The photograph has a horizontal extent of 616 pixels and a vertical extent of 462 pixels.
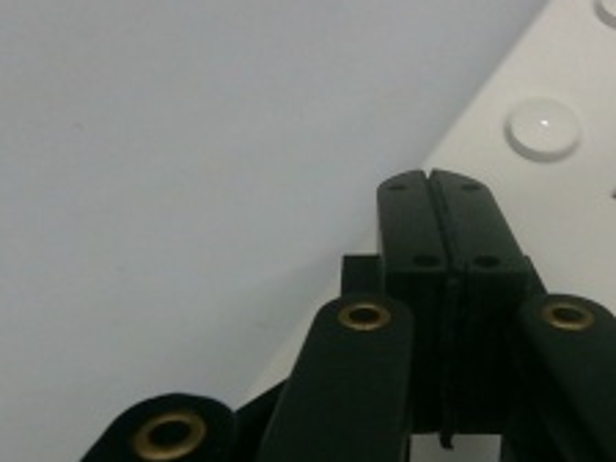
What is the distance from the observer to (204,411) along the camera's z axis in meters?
0.07

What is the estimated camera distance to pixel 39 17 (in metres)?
0.22

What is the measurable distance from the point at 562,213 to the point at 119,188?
12.1cm

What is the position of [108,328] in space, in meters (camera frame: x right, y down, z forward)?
(-0.048, 0.024, 0.153)

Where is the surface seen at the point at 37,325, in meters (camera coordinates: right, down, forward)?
(-0.067, 0.024, 0.158)

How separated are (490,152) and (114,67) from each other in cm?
13.4

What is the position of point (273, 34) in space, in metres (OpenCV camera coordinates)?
(-0.010, -0.063, 0.198)

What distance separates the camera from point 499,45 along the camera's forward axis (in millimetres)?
177

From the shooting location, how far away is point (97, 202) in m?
0.17

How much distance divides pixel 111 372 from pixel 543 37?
12.9 centimetres

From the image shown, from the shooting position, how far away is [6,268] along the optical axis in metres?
0.17

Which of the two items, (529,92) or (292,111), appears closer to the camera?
(529,92)

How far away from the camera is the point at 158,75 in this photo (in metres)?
0.20

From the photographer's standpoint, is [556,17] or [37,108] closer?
[556,17]

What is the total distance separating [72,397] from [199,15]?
13.0 cm

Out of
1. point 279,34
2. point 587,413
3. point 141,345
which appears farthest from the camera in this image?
point 279,34

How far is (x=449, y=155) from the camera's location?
12.5cm

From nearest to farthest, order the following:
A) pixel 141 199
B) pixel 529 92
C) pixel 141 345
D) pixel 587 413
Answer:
pixel 587 413 → pixel 529 92 → pixel 141 345 → pixel 141 199

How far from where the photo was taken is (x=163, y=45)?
0.20 metres

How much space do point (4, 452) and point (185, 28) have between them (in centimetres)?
13.7

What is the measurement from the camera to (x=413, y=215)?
0.10 metres

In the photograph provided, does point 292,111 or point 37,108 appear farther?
point 37,108

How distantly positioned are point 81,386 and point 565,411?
0.12m
